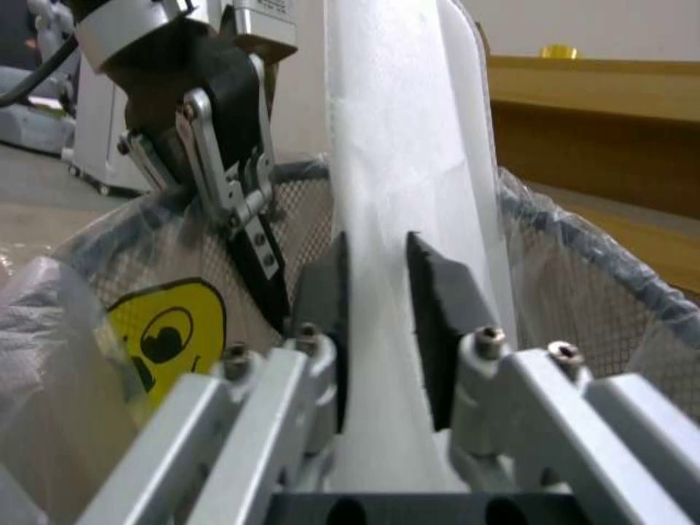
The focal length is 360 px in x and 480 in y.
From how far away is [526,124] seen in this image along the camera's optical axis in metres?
1.29

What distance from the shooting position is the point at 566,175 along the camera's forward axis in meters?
1.34

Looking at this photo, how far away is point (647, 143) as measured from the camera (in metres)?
1.11

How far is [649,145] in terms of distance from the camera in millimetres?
1107

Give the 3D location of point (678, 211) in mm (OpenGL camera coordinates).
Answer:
(1090, 128, -1182)

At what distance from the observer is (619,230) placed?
0.92 m

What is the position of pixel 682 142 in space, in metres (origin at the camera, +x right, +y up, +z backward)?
(0.980, 0.267, -1.051)

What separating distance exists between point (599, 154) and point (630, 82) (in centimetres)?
35.7

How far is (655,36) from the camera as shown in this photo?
1.21 m

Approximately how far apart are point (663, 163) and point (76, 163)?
3073 mm

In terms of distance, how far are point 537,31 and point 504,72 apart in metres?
0.52

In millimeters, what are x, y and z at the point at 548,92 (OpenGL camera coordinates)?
(558, 361, -1003)

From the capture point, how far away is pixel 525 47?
4.726 ft

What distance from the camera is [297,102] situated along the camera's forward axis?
2195 mm

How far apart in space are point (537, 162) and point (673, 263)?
1.972ft

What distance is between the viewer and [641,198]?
1230 millimetres
